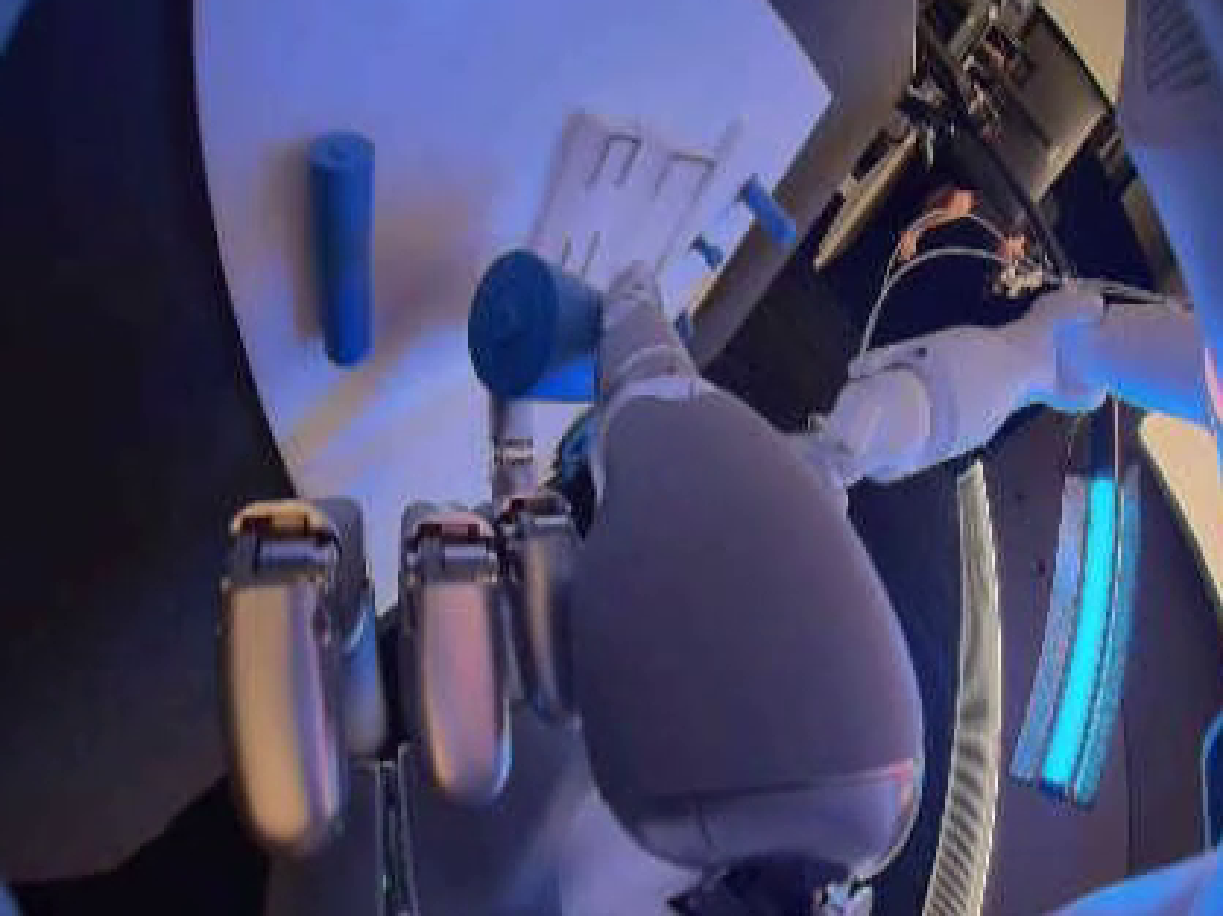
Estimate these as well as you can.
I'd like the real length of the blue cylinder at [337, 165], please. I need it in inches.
2
